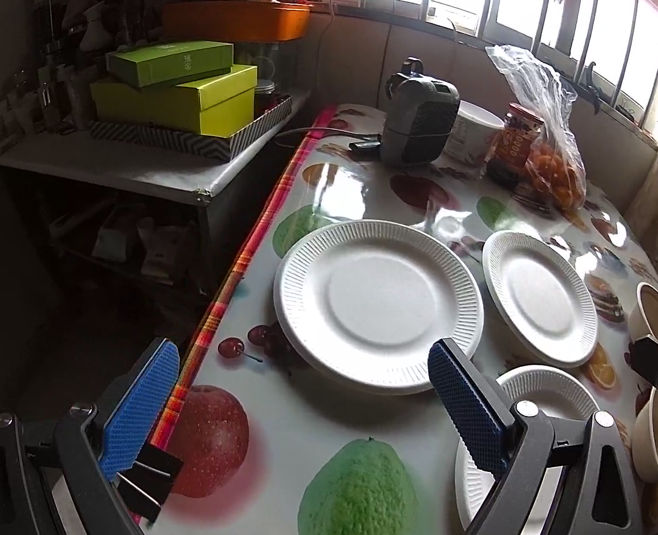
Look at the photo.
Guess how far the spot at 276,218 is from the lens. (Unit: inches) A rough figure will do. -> 13
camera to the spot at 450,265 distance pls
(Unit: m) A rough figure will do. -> 0.28
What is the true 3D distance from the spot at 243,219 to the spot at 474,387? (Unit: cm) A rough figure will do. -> 50
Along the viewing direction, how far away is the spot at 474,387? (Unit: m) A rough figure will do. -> 0.08
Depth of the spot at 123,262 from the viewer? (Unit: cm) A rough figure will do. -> 57
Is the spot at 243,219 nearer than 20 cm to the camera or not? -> nope
